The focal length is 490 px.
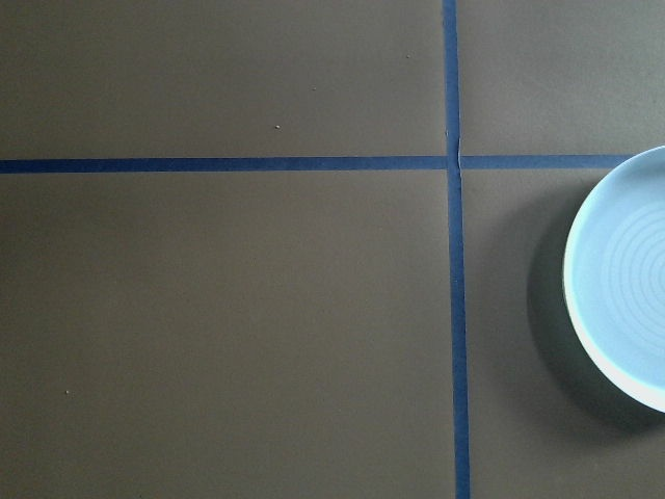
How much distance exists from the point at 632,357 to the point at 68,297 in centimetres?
39.7

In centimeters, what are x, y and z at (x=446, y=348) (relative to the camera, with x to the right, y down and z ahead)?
(8.1, 6.3, 34.5)

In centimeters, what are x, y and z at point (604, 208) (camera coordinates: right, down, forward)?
(19.1, -3.5, 34.2)

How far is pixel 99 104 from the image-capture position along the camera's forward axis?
35.9 centimetres

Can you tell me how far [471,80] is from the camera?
35.9 centimetres

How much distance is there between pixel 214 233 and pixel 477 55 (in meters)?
0.232

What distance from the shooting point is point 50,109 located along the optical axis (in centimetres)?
35.8

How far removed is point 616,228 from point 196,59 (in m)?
0.326

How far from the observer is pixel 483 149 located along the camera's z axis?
35.5 cm

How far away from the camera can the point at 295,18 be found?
364 mm

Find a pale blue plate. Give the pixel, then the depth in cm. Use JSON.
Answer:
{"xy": [623, 282], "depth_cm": 34.3}

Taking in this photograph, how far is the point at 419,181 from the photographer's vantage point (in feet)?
1.161

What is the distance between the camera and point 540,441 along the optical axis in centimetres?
33.9

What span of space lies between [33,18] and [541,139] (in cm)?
38.6

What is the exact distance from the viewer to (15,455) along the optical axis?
33.9cm
